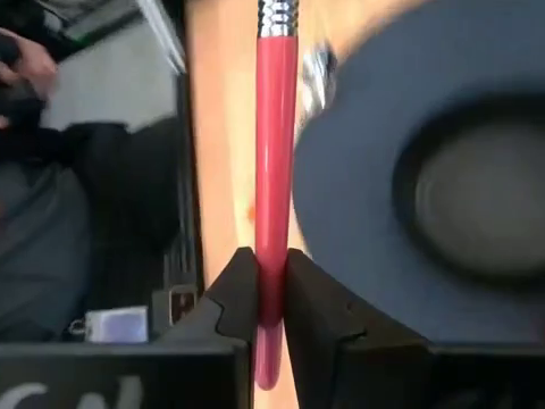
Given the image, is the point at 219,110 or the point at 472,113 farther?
the point at 219,110

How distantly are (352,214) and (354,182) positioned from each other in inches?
1.30

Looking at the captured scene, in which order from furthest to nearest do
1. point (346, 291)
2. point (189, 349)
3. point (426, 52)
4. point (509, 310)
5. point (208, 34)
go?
point (208, 34) → point (426, 52) → point (509, 310) → point (346, 291) → point (189, 349)

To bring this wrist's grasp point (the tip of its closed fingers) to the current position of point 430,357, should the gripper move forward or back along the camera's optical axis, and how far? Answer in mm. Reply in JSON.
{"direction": "back", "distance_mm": 70}

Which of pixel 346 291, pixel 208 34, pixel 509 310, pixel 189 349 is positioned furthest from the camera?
pixel 208 34

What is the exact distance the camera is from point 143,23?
55.1cm

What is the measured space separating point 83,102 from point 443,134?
525mm

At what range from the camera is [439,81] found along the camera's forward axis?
0.381m

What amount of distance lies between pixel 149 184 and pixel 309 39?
0.275 metres

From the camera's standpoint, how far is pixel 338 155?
395 mm

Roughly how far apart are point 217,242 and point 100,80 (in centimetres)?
35.3

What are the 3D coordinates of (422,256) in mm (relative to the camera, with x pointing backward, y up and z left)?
(-346, -47, -135)

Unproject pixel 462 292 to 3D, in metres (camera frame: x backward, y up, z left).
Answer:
(-0.327, -0.075, -0.161)

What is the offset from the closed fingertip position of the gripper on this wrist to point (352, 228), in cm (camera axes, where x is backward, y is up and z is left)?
(-26.3, -0.6, -7.8)

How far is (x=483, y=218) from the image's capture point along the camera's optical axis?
33.4 cm

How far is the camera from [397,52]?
1.318 ft

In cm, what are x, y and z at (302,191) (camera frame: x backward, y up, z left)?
(-40.0, 1.4, -3.1)

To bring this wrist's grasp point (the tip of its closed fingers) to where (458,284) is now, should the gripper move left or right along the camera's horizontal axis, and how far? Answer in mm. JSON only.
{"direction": "right", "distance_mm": 158}

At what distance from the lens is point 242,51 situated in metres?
0.476

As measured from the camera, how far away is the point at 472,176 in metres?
0.345

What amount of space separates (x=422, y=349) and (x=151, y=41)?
597mm

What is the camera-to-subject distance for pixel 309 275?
84mm

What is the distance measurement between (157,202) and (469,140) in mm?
359

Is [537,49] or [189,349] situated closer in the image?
[189,349]

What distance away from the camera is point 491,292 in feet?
1.049

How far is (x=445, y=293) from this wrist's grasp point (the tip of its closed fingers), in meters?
0.274

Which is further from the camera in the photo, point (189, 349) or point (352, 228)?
point (352, 228)
